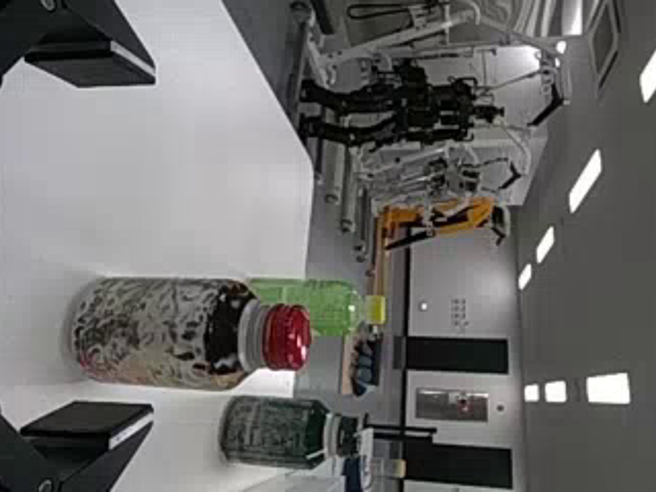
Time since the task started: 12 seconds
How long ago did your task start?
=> 12 seconds ago
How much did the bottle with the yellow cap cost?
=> I can't tell its price from the photo.
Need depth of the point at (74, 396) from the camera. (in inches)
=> approx. 10.8 inches
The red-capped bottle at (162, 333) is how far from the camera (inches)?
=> approx. 9.8 inches
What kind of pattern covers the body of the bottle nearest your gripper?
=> Dark irregular blotches and swirls
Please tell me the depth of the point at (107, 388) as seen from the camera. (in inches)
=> approx. 11.9 inches
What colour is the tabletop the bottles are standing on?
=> The tabletop is white.
